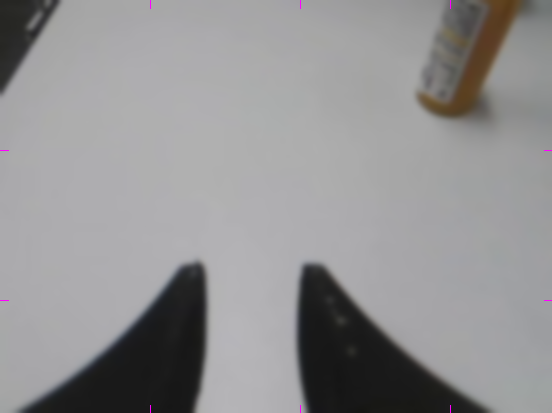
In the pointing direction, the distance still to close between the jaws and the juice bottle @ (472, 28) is 31.7 centimetres.
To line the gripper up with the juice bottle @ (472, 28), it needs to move 17.7 centimetres to the right.
